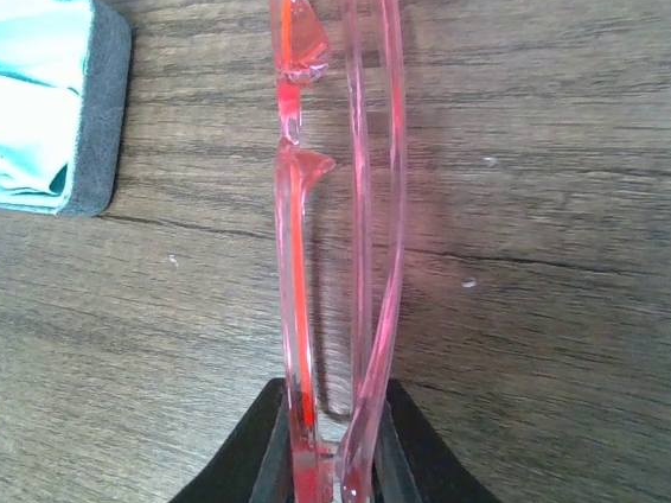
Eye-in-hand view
In this picture, how far from the camera is the case at 98,110 in cm? Answer: 13.5
Could you estimate how far the cloth at 8,97 is from the camera in cm? Answer: 15.3
From this vantage point, how far off is the surface at 129,295 in cm? Answer: 14.1
